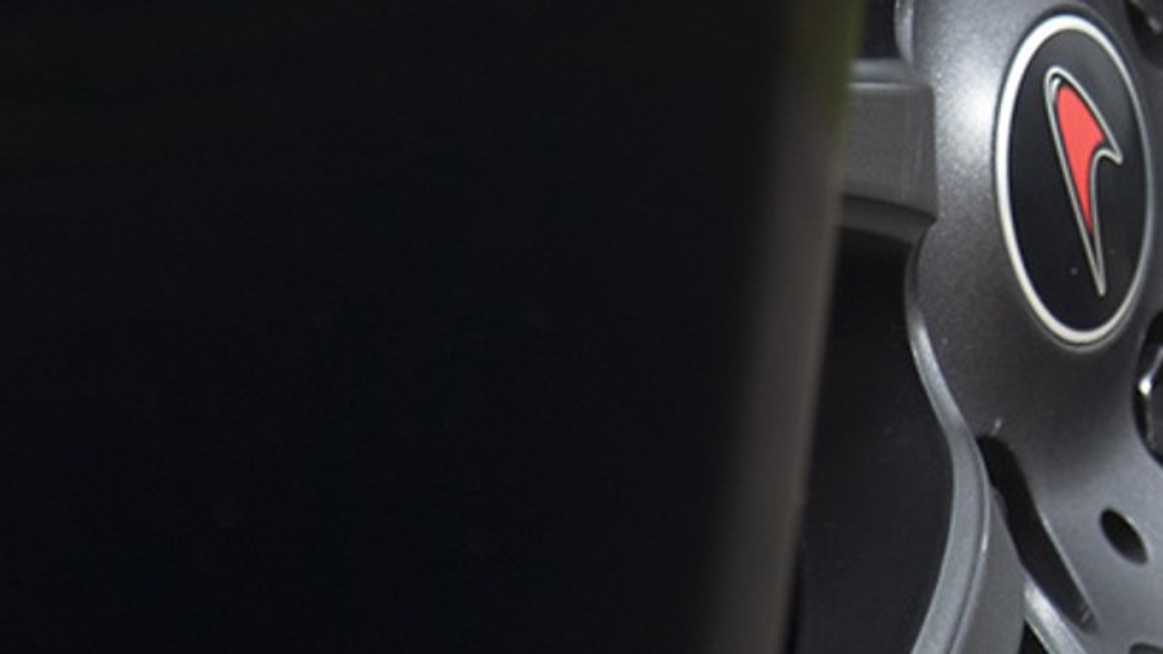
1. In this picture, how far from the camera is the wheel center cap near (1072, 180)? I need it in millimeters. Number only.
1284
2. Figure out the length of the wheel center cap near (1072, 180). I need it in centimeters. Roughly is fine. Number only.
5
